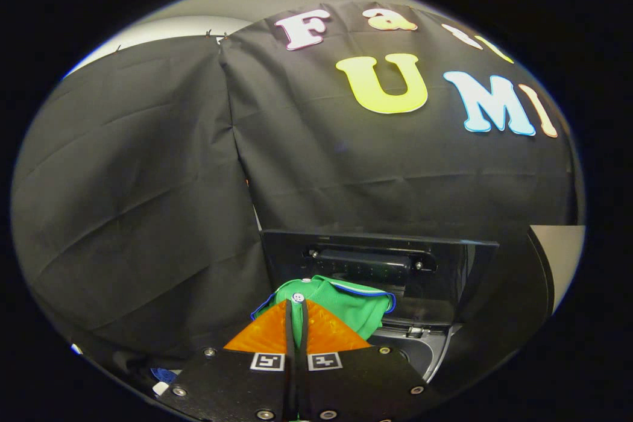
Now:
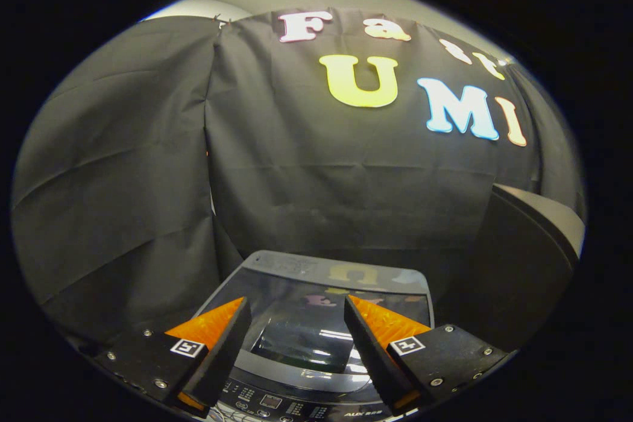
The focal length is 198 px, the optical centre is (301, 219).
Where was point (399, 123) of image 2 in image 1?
[436, 128]
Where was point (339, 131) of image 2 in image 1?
[375, 145]
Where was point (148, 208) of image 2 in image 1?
[200, 241]
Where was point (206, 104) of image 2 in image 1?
[234, 131]
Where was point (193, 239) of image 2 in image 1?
[247, 262]
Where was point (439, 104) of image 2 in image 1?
[472, 100]
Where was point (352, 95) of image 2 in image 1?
[382, 101]
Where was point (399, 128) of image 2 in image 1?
[436, 133]
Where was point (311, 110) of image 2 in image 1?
[342, 124]
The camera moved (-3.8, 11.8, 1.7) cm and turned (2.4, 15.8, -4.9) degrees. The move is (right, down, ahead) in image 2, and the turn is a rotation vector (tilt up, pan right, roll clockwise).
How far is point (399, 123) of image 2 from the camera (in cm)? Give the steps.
Same point in image 1: (436, 128)
Lens distortion: too large to triangulate
Depth by eye ≈ 60.8 cm
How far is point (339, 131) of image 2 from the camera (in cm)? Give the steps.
Same point in image 1: (375, 145)
Lens distortion: too large to triangulate
Depth by eye ≈ 66.4 cm
